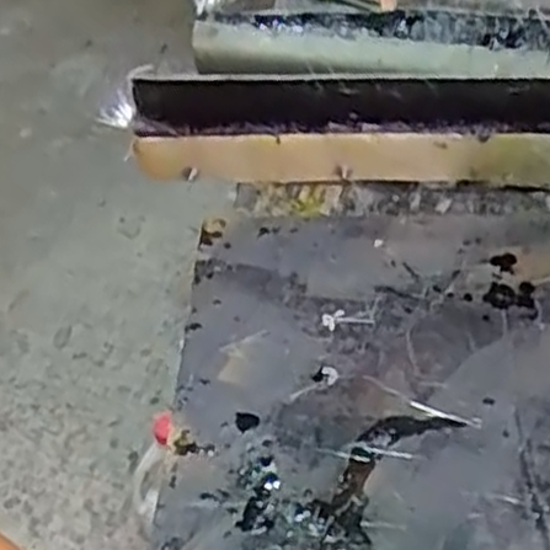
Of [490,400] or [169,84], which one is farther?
[169,84]

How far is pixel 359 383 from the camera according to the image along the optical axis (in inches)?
30.64

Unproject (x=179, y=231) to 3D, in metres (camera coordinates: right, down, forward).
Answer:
(-0.212, -0.096, 2.029)

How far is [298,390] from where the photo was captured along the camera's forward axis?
0.775 meters

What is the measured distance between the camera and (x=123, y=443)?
1.673 meters

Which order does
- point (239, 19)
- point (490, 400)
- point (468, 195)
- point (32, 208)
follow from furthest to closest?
point (32, 208) > point (239, 19) > point (468, 195) > point (490, 400)

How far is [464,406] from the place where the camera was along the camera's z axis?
2.467 ft

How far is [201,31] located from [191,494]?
1.858 ft

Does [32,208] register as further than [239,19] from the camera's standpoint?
Yes

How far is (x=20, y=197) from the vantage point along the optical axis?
2.214 metres

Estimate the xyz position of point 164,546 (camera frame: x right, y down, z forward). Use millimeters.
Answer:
(-82, 203, 686)

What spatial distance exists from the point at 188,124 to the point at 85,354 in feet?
3.115

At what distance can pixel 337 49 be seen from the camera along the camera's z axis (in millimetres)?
999

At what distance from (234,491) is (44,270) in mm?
1410

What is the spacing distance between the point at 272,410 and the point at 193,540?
13.0 cm

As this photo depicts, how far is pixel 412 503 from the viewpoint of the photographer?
2.260ft

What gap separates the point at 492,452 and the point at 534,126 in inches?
14.56

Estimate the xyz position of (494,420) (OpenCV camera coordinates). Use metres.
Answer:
(0.181, 0.120, 0.741)

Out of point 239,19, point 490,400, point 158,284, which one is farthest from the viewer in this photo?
point 158,284

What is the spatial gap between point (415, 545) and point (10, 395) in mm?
1251

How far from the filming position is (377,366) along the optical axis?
31.11 inches

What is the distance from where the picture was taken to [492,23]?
1.043 meters

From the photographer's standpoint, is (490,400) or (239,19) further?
(239,19)
